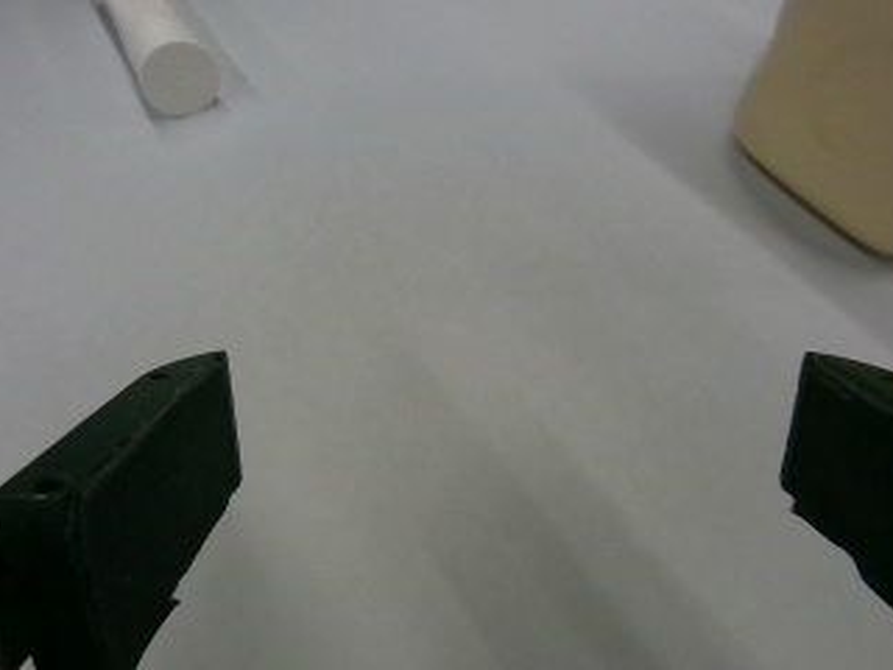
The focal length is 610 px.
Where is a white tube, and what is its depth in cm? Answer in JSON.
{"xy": [174, 62], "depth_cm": 20.0}
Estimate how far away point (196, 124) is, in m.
0.212
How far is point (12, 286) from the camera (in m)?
0.173
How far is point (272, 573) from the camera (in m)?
0.134
